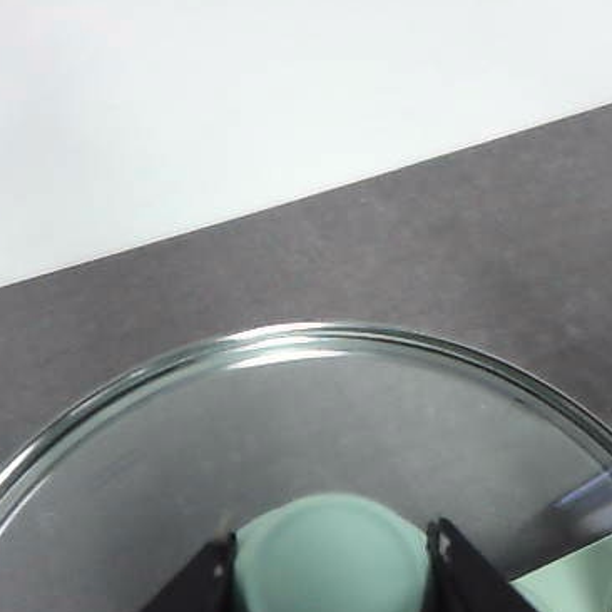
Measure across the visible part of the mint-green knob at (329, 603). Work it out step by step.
True span ≈ 2.6 cm
Edges: (236, 603), (427, 603)
Span in the image = 427 − 236 = 191 px
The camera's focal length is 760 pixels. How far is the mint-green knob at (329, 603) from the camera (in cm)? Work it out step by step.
Distance from the camera = focal length × true span ÷ span in the image = 760 × 2.6 ÷ 191 = 10.3 cm
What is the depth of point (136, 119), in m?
0.519
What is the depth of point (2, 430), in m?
0.491
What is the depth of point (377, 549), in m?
0.109
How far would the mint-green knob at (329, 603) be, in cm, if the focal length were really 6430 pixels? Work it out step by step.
Distance from the camera = focal length × true span ÷ span in the image = 6430 × 2.6 ÷ 191 = 87.5 cm
